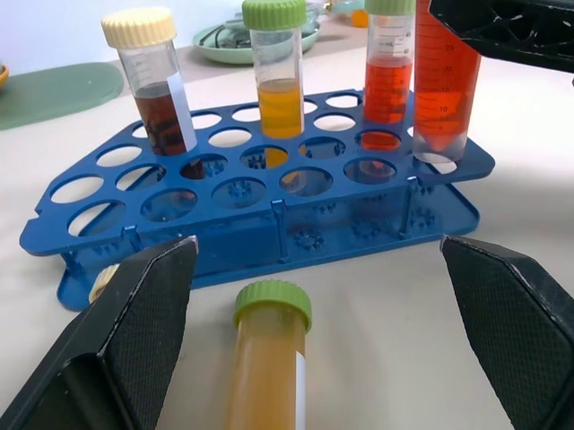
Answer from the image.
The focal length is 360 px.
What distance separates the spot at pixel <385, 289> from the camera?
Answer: around 7.1 inches
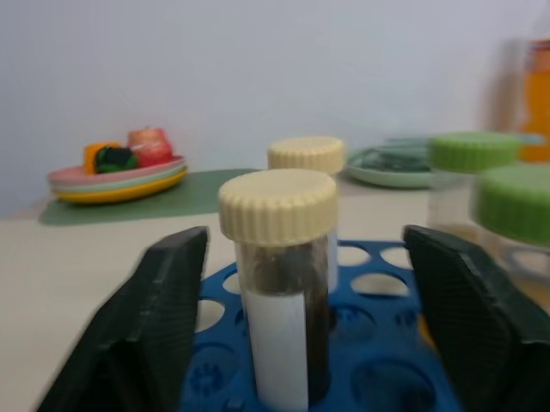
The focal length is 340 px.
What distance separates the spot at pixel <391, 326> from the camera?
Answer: around 5.6 inches
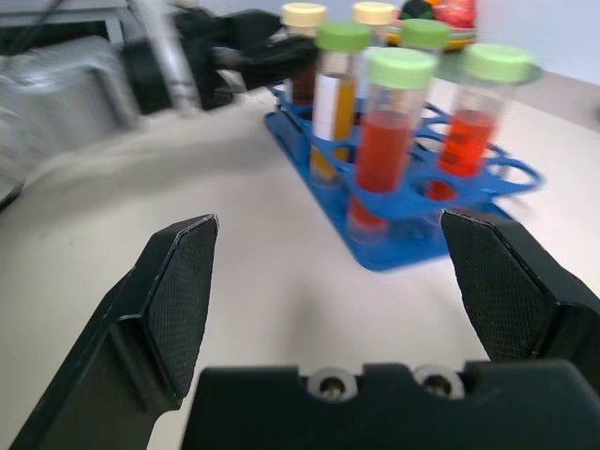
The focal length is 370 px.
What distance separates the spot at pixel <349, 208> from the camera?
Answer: around 9.2 inches
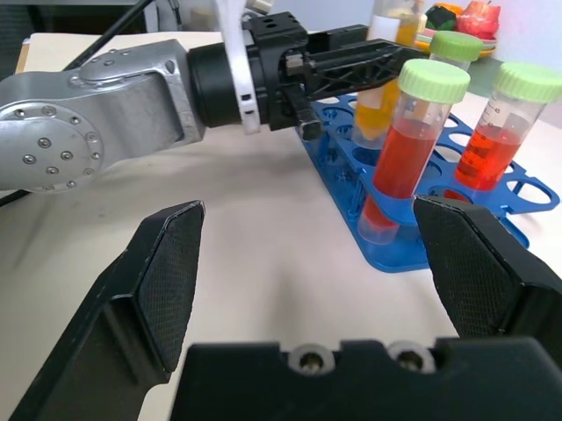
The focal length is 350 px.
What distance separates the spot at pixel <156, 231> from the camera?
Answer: around 2.9 inches
